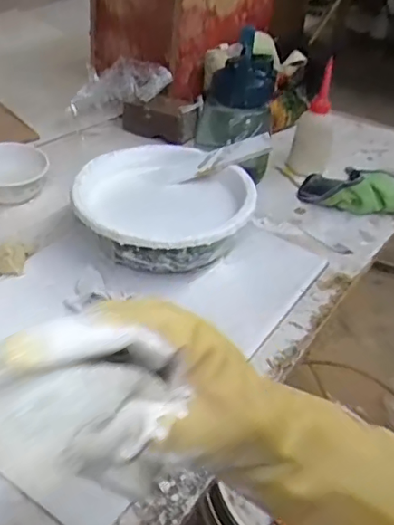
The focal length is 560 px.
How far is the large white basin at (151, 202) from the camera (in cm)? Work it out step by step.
Endpoints: (70, 200), (256, 200)
Real span ≈ 23.5 cm
Span in the image = 256 − 70 = 186 px
Depth = focal length × real span / span in the image = 560 × 23.5 / 186 = 70.8 cm
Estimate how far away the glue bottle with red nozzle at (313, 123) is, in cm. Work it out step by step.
Endpoints: (332, 57), (299, 176)
Real span ≈ 19.4 cm
Span in the image = √((332 − 299)² + (176 − 57)²) = 123 px
Depth = focal length × real span / span in the image = 560 × 19.4 / 123 = 88.3 cm
